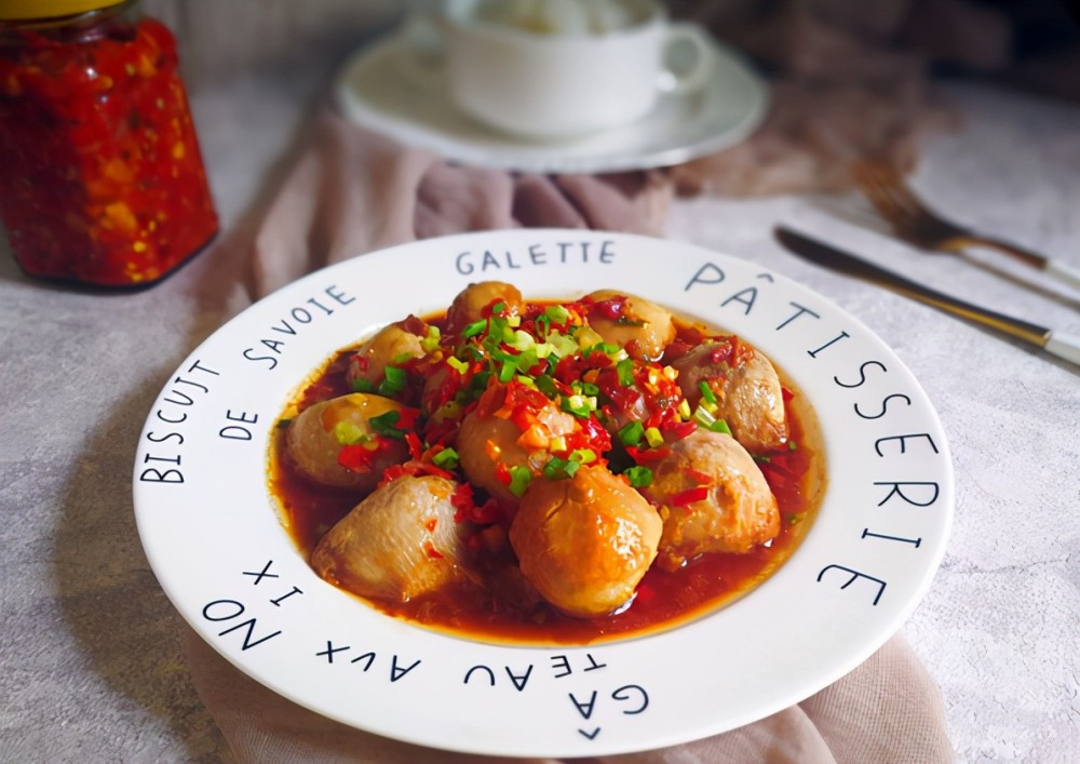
* **length (the white saucer seen at <604, 151>):** 16 centimeters
